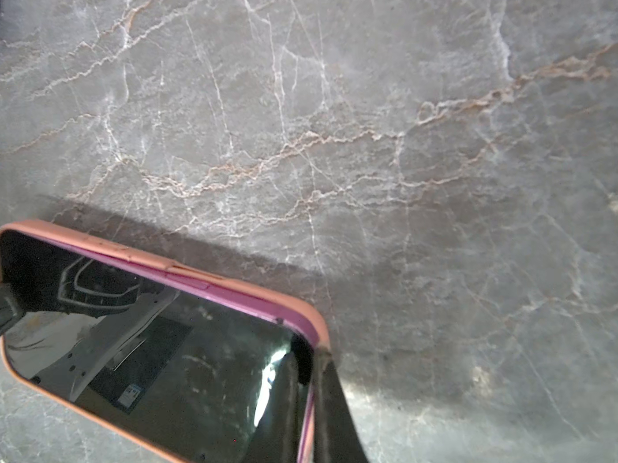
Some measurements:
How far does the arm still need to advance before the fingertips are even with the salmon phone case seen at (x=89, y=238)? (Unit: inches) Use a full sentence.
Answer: Along where the gripper points, the separation between its tips and the salmon phone case seen at (x=89, y=238) is 1.8in.
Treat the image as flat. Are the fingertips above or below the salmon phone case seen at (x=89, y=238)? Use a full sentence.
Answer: In the image, the fingertips are below the salmon phone case seen at (x=89, y=238).
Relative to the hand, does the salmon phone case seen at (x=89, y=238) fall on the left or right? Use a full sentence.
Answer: In the photo, the salmon phone case seen at (x=89, y=238) is found to the left of the gripper.
